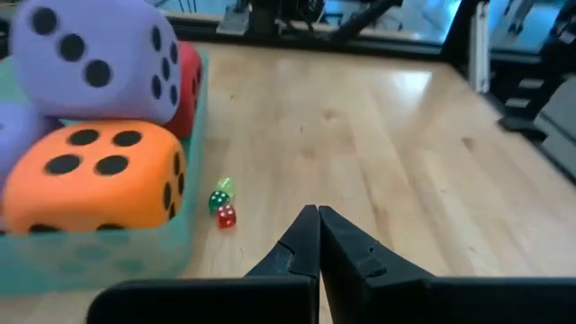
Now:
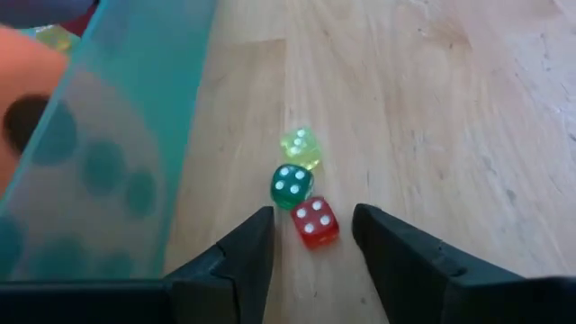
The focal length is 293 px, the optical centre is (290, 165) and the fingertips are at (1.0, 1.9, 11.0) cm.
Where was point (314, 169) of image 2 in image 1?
[231, 196]
